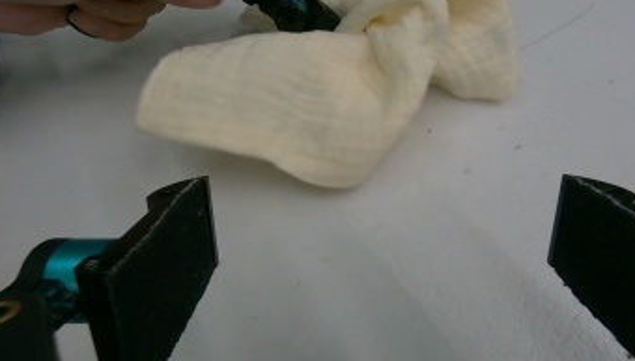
Tell me how far into the scene the spot at (574, 182) sits, measured from the camera. I need it in centimetres. Reply in plain English.
=> Approximately 8.7 cm.
the depth at the spot at (126, 219), in centimetres? Reply in plain English.
=> Roughly 18.4 cm from the viewpoint.
Estimate how far from the lens the spot at (428, 245) is. I need it in centimetres. Reply in plain English.
=> The spot at (428, 245) sits about 16.3 cm away.
Find the depth of the spot at (572, 272). I need it in centimetres. Reply in plain English.
=> Looks like 8.9 cm.
quick check: the spot at (553, 242) or the spot at (282, 75) closer to cam? Reply in plain English.
=> the spot at (553, 242)
Using depth, how far is the spot at (613, 268) from the spot at (126, 219), in centimetres? Reply in plain English.
=> The distance is about 17.9 cm.
